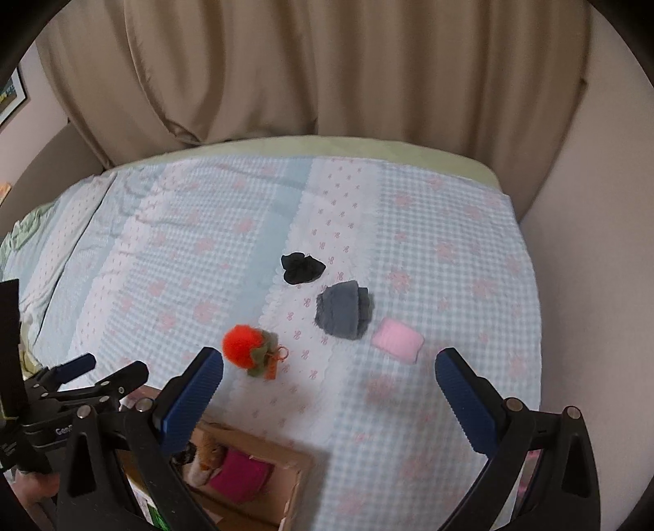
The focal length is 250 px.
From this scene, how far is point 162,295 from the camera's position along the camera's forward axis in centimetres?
45.9

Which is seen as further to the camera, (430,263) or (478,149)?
(478,149)

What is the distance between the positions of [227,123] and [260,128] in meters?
0.121

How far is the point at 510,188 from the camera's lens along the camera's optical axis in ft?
1.900

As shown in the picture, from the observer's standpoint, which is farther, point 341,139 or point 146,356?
point 341,139

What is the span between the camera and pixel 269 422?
33.4 centimetres

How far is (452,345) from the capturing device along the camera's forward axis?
361 mm

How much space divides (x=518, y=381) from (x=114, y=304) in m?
0.879

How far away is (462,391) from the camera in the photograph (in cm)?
7.9

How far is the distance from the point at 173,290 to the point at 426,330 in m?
0.499

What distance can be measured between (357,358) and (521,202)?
0.702 meters

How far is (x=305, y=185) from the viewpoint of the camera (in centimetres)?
56.5

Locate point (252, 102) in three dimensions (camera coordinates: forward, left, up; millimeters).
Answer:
(622, 232, 544)

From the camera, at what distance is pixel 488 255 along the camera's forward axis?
43.2 centimetres

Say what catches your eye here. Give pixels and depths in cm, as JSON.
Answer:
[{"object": "fuzzy orange pompom", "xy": [242, 341], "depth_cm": 35.3}]

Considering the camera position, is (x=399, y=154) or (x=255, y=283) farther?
(x=399, y=154)

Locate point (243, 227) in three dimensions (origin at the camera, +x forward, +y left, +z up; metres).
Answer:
(0.523, 0.181, 0.107)

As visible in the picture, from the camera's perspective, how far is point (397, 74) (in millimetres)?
482
